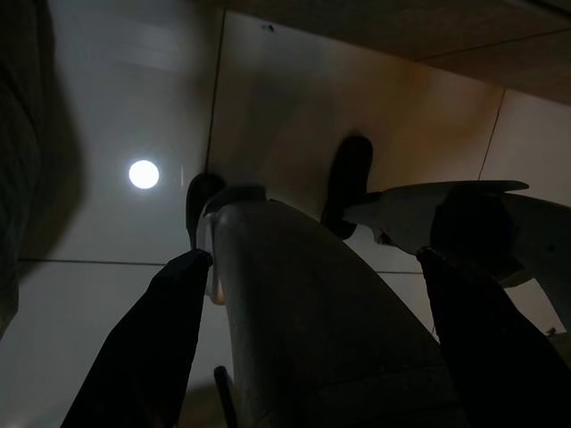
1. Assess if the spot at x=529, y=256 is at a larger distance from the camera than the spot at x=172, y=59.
No
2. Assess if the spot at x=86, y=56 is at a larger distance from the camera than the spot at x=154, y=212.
No
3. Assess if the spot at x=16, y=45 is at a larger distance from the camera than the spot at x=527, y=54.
No
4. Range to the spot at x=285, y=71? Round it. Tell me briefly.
Close to 22 inches.
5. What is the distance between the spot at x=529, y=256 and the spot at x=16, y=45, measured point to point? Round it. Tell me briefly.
Close to 21 inches.
